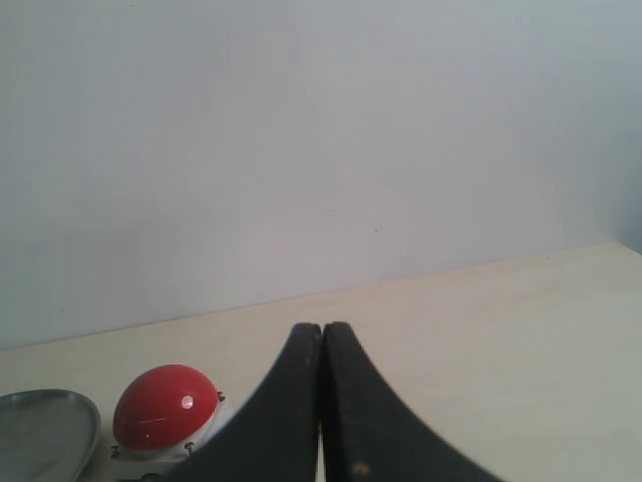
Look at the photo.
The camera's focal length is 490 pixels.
the red button at column 163, row 407 z-depth = 42.1 cm
pixel column 461, row 263 camera depth = 74.3 cm
proximity winner pixel column 268, row 358 vs pixel column 149, row 392 = pixel column 149, row 392
point-to-point distance the red button at column 163, row 407–pixel column 149, row 392 = 1.9 cm
d(pixel column 461, row 275, pixel column 461, row 263) = 2.5 cm
depth margin pixel column 461, row 275 over pixel column 358, row 402 = 64.3 cm
